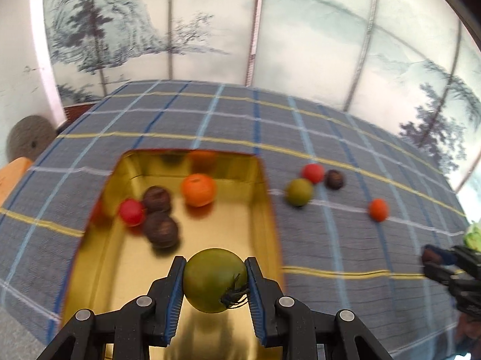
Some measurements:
Question: Report the depth value at the green fruit at (299, 191). Round it.
Answer: 24 centimeters.

Question: Is the dark fruit at (159, 229)'s width bigger than 1.5 centimeters?
Answer: Yes.

Question: the orange at (199, 188) how wide
Round it.
Answer: 4 centimeters.

Question: If you measured from the camera, would the dark fruit at (159, 229) or the orange at (199, 188) be closer?
Answer: The dark fruit.

